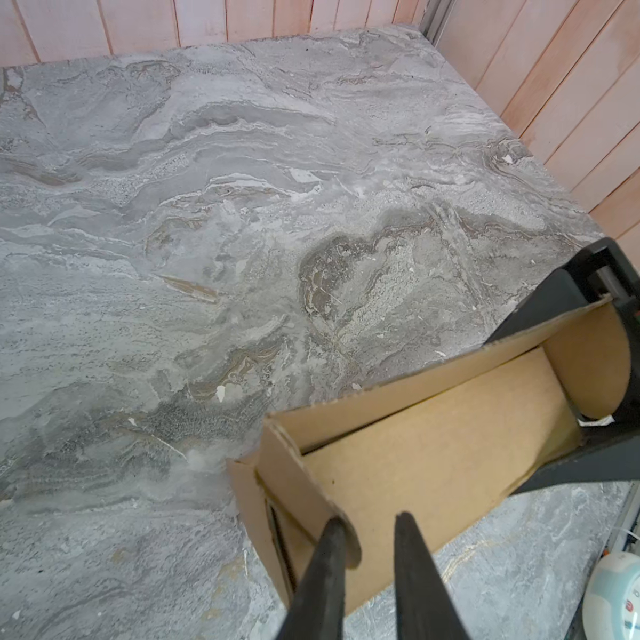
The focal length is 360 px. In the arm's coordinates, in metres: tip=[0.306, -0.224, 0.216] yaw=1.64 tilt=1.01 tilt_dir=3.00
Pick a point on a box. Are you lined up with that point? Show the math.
Box: at (428, 445)
Where the gripper would land if lowered straight down: (351, 532)
Error right in the image ≈ 0.029 m
Error up in the image ≈ 0.026 m
Image right, in the arm's axes = (cos(yaw), sin(yaw)) = (cos(1.64), sin(1.64)) = (-0.069, 0.998)
Image up, in the arm's axes = (-sin(yaw), cos(yaw)) = (-0.998, -0.069)
Move = error right · image right + error up · image up = 0.029 · (-0.069, 0.998) + 0.026 · (-0.998, -0.069) = (-0.028, 0.027) m
Target = tip + move = (0.306, -0.224) + (-0.028, 0.027) = (0.278, -0.197) m
Length of the move = √((-0.028)² + 0.027²) = 0.039 m
Lined up (within 0.02 m)? 0.039 ≥ 0.02, so no
